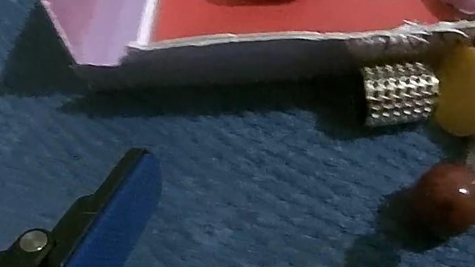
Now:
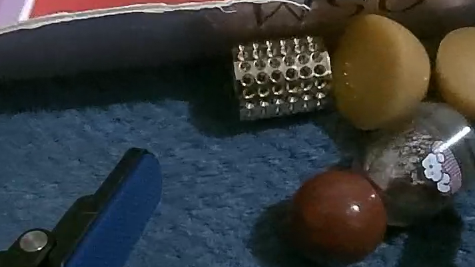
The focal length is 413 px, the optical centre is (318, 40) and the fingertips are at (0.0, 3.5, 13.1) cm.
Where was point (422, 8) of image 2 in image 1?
out of view
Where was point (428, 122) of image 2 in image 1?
out of view
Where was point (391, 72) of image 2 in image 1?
out of view
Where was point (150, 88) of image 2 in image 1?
[279, 99]
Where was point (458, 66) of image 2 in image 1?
out of view
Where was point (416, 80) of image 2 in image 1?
out of view
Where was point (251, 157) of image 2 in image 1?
[370, 156]
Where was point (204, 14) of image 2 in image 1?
[346, 43]
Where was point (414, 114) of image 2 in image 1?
out of view
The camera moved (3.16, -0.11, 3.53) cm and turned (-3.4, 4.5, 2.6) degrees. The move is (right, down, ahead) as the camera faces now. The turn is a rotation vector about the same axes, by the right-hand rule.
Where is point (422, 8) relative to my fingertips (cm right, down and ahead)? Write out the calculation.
Match in image 1: out of view, so can't triangulate
Depth by eye ≈ 14.1 cm
Right of the camera = (x − centre x) × depth ÷ focal length = (422 − 318) × 14.1 ÷ 413 = 3.6 cm
Down from the camera = (y − centre y) × depth ÷ focal length = (8 − 40) × 14.1 ÷ 413 = -1.1 cm
Offset = (right, down, depth) − fingertips = (3.6, -1.1, 14.1) − (0.0, 3.5, 13.1) = (3.6, -4.6, 1.0) cm
Would closing now pinch that exact spot? no
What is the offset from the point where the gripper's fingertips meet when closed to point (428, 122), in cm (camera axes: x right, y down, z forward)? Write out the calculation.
Match in image 1: out of view, so can't triangulate
Depth by eye ≈ 11.2 cm
Right of the camera = (x − centre x) × depth ÷ focal length = (428 − 318) × 11.2 ÷ 413 = 3.0 cm
Down from the camera = (y − centre y) × depth ÷ focal length = (122 − 40) × 11.2 ÷ 413 = 2.2 cm
Offset = (right, down, depth) − fingertips = (3.0, 2.2, 11.2) − (0.0, 3.5, 13.1) = (3.0, -1.3, -1.9) cm
Would closing now pinch that exact spot? maybe
